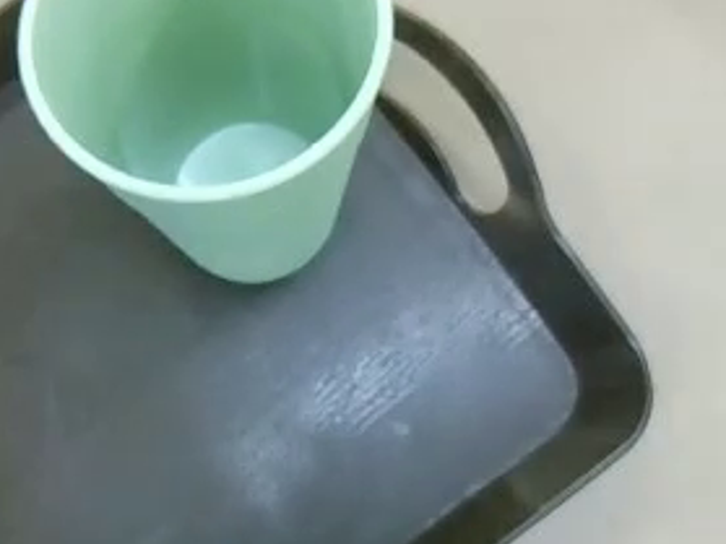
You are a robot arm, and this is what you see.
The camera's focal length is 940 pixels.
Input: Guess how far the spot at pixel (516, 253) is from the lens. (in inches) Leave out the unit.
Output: 15.0
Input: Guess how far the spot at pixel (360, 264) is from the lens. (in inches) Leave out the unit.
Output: 14.8
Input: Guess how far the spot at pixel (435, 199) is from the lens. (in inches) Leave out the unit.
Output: 15.2
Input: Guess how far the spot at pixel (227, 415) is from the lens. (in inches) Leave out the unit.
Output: 14.3
